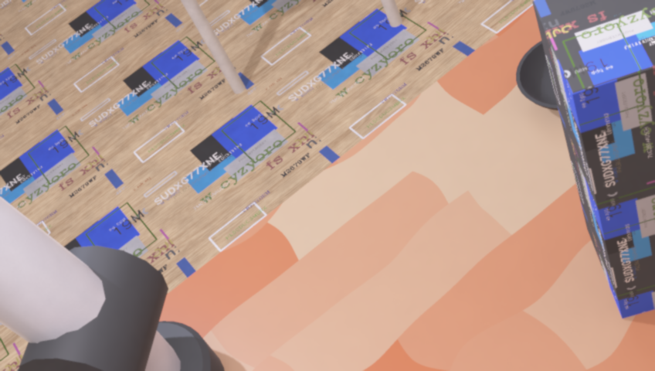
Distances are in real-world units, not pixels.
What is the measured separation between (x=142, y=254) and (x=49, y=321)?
4.633ft

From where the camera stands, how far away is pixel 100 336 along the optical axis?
0.588 meters

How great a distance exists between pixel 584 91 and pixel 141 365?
31.8cm

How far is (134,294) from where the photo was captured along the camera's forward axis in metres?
0.614

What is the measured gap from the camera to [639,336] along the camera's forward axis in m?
0.609

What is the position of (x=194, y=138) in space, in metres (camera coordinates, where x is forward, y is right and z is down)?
(2.145, -0.292, -0.102)

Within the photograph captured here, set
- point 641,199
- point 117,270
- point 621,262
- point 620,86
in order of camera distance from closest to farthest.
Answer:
point 620,86 → point 641,199 → point 621,262 → point 117,270

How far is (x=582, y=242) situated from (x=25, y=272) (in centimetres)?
36.3

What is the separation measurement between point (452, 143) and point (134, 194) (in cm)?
142.7

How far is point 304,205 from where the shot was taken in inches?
30.55

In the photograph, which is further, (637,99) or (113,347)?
(113,347)

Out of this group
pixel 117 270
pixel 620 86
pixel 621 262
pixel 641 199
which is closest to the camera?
pixel 620 86

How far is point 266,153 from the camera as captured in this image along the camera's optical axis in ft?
6.681

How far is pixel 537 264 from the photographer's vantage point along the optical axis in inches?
26.29

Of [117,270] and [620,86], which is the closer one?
[620,86]

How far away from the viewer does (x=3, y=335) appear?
6.433 ft

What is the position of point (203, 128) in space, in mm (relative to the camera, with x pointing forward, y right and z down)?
(2155, -273, -125)

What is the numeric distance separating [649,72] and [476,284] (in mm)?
246

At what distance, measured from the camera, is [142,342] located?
60.9cm

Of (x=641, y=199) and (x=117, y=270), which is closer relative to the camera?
(x=641, y=199)

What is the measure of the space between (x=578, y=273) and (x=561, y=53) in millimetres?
210

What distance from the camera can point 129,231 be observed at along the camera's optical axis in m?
2.028

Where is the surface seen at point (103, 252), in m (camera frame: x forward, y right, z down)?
(0.622, -0.143, 0.042)
